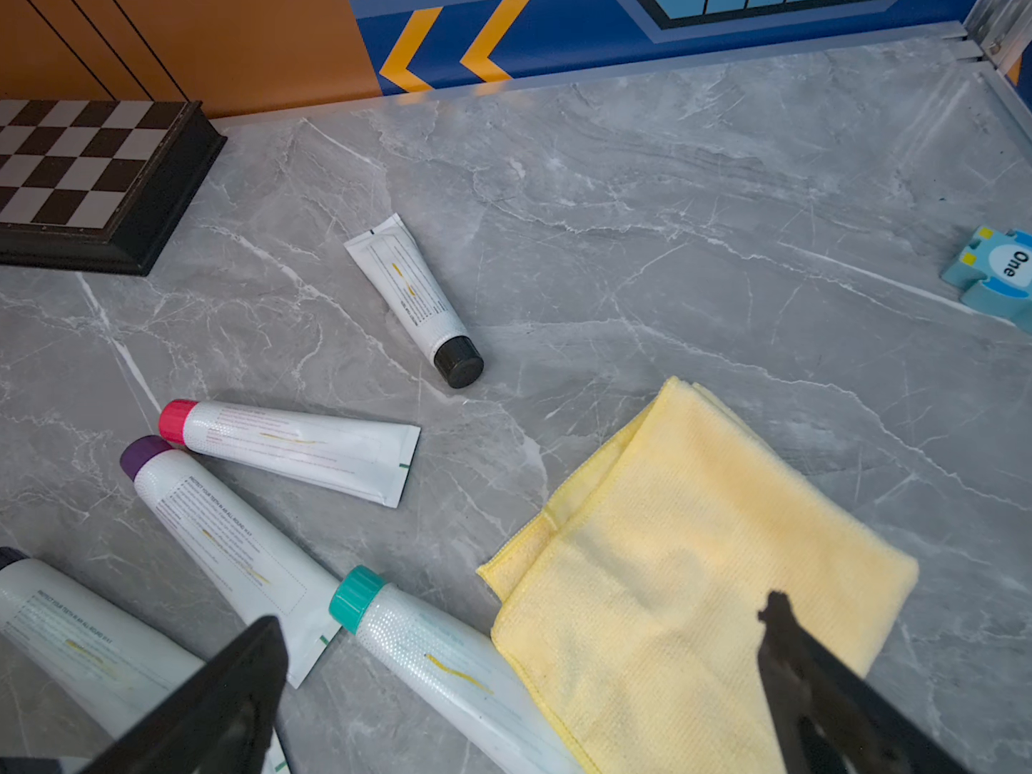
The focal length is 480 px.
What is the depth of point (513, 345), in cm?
33.7
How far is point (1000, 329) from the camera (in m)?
0.30
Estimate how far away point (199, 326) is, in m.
0.38
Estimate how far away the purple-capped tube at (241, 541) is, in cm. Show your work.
True size ≈ 16.8 cm
Edge pixels: (155, 435), (325, 646)
Size in pixels = √((325 - 155)² + (646 - 435)²) = 271 px
Distance from the camera = focal length × true size / size in pixels = 480 × 16.8 / 271 = 29.8 cm
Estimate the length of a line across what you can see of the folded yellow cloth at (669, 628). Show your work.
True size ≈ 16.8 cm
Edge pixels: (571, 750), (797, 472)
Size in pixels = √((797 - 571)² + (750 - 472)²) = 358 px
